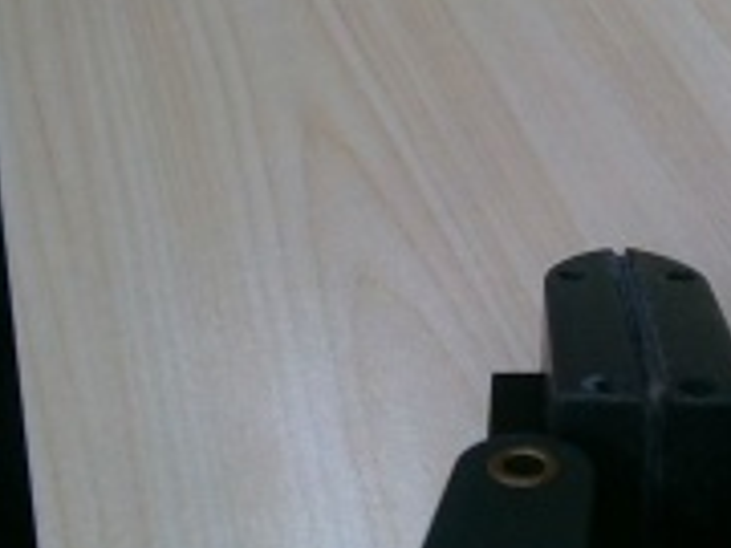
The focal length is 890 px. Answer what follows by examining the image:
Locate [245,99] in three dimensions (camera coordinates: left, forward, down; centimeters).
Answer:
(2.5, 19.7, -3.8)

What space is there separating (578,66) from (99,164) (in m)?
0.106

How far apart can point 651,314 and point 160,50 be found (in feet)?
0.527

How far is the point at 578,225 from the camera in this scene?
0.150 m

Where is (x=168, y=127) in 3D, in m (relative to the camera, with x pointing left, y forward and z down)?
(0.041, 0.202, -0.032)

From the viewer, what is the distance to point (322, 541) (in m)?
0.143

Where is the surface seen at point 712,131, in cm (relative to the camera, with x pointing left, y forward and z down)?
(-6.1, 14.7, -2.5)

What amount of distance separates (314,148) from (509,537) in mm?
130

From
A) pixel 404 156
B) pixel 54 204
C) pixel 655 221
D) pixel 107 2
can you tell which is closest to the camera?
pixel 655 221

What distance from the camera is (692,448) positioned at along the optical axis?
0.071 meters

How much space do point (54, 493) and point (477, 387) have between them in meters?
0.078

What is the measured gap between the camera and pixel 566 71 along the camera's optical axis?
0.166 meters

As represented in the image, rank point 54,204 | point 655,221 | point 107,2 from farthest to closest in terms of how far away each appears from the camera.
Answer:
point 107,2
point 54,204
point 655,221

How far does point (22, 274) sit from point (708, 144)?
0.140 metres

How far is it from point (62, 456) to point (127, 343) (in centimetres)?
2.3

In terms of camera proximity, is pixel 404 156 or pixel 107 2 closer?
pixel 404 156

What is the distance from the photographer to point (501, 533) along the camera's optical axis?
0.062 metres

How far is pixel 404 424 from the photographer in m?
0.146

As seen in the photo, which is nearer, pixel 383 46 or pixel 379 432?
pixel 379 432

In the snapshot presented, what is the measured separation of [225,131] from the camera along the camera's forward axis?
19.4cm

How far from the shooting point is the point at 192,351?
0.170m

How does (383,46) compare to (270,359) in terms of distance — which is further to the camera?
(383,46)

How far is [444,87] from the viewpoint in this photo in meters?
0.177
